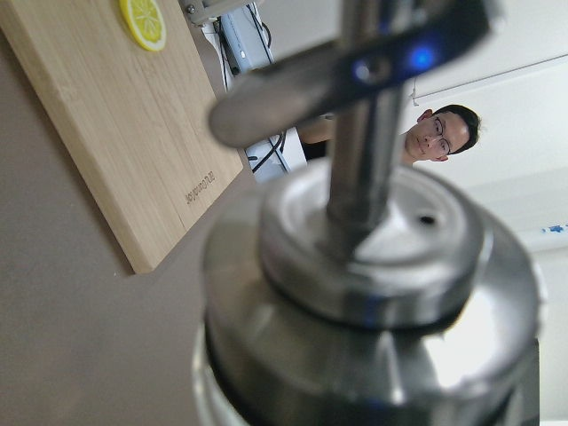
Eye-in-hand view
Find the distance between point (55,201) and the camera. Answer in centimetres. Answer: 27cm
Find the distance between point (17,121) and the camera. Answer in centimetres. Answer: 26cm
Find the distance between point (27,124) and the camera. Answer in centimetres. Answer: 26cm
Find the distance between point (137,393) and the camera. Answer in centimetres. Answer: 30cm
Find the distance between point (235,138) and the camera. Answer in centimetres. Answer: 9cm
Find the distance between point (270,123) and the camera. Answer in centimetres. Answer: 9cm
